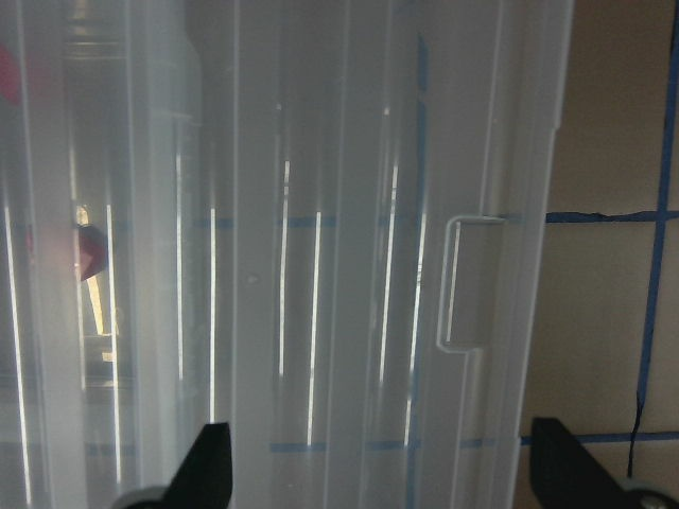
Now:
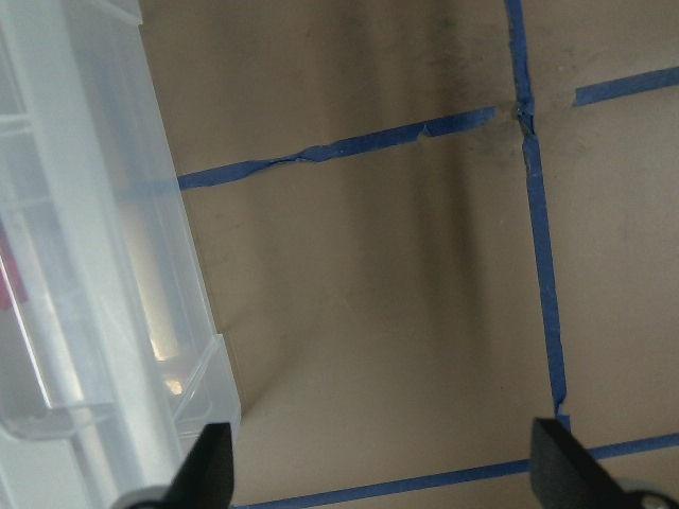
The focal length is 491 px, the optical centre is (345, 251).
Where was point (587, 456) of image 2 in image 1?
on the gripper
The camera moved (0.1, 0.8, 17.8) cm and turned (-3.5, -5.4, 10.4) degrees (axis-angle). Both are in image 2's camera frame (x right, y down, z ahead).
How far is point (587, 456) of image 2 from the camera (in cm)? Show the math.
In image 1: it moves with the camera, so can't triangulate
Estimated depth ≈ 12.0 cm
